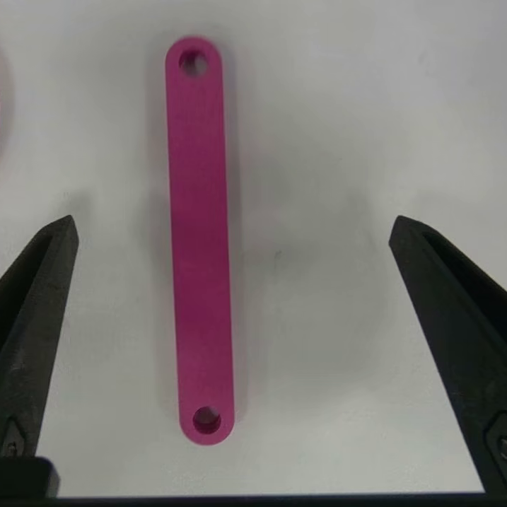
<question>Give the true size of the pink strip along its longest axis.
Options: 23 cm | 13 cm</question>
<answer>13 cm</answer>
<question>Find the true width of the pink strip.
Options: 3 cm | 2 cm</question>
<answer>2 cm</answer>
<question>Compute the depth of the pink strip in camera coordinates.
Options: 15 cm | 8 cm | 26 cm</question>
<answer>15 cm</answer>
